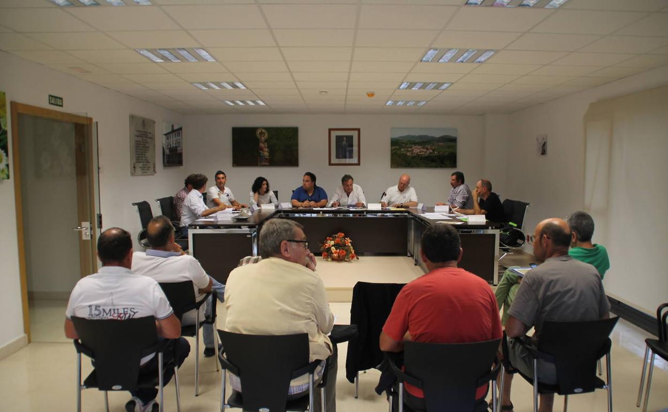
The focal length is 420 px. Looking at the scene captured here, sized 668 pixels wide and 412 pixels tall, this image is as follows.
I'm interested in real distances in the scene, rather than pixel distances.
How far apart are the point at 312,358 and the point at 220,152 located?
26.3 ft

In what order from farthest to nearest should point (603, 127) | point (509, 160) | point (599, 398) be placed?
point (509, 160), point (603, 127), point (599, 398)

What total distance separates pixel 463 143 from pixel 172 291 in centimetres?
800

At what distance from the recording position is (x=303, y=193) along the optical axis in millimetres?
6883

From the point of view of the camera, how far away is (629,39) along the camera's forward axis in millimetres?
3580

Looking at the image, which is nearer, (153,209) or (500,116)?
(153,209)

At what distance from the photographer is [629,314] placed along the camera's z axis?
4.72 meters

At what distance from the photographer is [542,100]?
7.10 meters

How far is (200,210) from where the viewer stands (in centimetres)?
543

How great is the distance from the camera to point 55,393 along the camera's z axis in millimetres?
3002

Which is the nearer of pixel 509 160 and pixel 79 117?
pixel 79 117

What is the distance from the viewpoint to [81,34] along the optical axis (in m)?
3.50

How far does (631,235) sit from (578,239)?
9.15 ft

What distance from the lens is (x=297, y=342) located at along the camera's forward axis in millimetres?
1831

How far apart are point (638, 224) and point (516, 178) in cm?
380

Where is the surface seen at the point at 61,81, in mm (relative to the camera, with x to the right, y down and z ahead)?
(-3141, -1436, 4832)

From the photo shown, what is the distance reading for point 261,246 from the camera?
2.15 metres

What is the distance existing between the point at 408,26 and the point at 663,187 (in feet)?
11.0

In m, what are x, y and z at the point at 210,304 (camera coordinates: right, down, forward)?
(-0.95, 0.75, 3.20)

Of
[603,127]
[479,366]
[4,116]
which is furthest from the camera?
[603,127]

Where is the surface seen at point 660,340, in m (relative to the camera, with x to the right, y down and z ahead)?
(2.08, 0.85, 2.67)

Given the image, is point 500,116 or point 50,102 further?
point 500,116

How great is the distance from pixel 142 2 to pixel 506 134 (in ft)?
26.1
